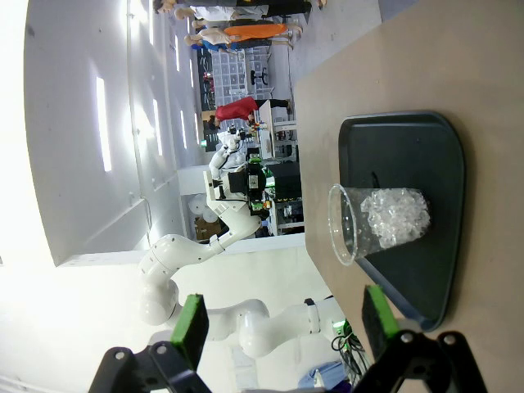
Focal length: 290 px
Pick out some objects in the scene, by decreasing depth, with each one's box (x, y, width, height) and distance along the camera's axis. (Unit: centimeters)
1. blue cloth: [298, 362, 48, 28], 210.5 cm
2. black tray: [339, 111, 126, 220], 30.7 cm
3. clear plastic cup: [328, 184, 102, 82], 28.5 cm

